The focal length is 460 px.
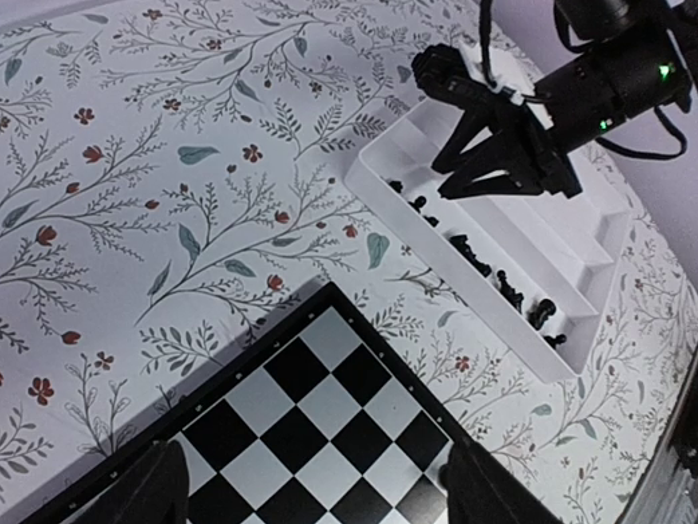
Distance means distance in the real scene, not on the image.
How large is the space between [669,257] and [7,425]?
76.2cm

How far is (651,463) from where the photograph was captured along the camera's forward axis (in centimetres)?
39.2

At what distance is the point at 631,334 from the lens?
1.482 ft

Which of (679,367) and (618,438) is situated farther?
(679,367)

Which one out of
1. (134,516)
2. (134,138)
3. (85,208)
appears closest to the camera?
(134,516)

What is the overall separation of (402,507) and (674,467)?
0.377 metres

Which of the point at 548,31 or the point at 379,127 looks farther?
the point at 548,31

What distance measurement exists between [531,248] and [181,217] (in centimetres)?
29.6

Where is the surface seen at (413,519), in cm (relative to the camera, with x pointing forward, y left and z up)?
(26.8, -4.4, -16.9)

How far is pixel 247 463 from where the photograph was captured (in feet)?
0.806

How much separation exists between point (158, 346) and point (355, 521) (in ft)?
0.544

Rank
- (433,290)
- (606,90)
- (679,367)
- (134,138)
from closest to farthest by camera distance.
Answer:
1. (606,90)
2. (134,138)
3. (433,290)
4. (679,367)

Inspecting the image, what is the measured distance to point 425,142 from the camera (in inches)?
15.52

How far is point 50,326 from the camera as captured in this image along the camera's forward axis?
243 millimetres

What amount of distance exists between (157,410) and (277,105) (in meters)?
0.269

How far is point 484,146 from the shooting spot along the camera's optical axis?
0.311 meters

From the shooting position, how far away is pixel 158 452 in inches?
3.25

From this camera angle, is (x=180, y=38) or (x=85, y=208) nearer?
(x=85, y=208)

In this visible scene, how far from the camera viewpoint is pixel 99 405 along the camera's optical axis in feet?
0.784

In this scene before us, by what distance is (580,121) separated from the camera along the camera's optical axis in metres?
0.272

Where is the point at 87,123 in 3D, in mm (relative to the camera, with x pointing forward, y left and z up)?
(304, 203, 106)

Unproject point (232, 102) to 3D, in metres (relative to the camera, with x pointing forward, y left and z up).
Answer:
(0.365, 0.099, 0.136)

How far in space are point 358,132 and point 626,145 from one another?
0.462m
